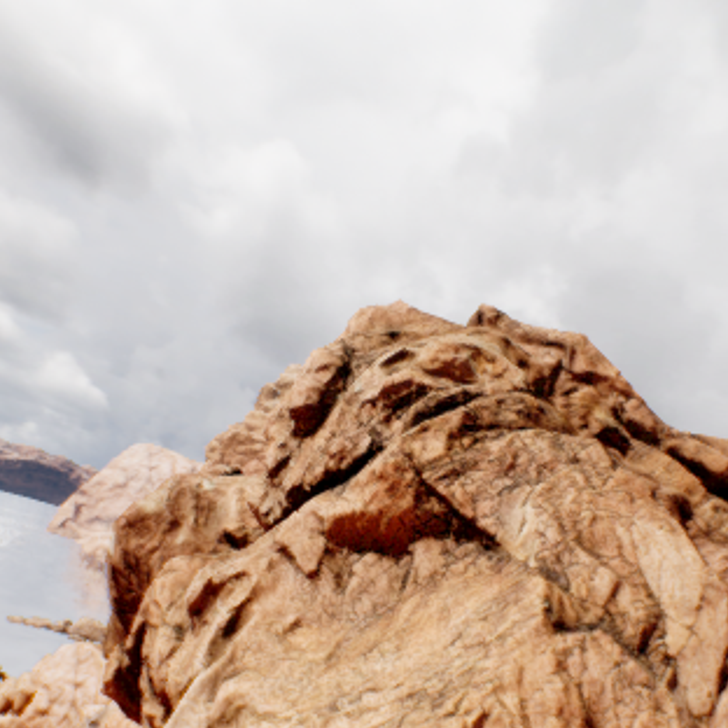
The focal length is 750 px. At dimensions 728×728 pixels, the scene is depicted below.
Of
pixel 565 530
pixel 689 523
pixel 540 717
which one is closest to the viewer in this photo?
pixel 540 717

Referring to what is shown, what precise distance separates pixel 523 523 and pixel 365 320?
13.2m

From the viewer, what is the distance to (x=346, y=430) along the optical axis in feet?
101

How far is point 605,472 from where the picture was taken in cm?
2985

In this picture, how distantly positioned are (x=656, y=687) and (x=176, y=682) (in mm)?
16704

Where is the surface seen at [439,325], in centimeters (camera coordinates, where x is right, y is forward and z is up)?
(376, 3664, 158)

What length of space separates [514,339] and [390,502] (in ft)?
46.0

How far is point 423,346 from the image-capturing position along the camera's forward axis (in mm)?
32369

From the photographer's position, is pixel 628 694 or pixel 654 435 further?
pixel 654 435

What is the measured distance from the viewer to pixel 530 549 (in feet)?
87.4

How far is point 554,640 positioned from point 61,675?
45603mm

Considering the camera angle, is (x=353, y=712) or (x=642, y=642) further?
(x=642, y=642)

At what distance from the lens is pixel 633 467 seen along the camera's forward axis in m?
33.8

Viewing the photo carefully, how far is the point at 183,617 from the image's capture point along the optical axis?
29.6 meters

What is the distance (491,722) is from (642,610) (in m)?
8.03

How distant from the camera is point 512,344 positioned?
1415 inches

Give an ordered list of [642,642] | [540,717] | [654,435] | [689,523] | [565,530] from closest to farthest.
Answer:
1. [540,717]
2. [642,642]
3. [565,530]
4. [689,523]
5. [654,435]

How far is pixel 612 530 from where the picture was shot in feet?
91.1

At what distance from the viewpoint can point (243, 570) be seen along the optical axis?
26.7m

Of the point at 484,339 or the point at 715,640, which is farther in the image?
the point at 484,339

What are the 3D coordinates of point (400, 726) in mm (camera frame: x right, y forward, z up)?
(1114, 21372, -11013)

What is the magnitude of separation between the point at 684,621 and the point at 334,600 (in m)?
12.9

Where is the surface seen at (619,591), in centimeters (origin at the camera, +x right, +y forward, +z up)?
(927, 2605, -838)
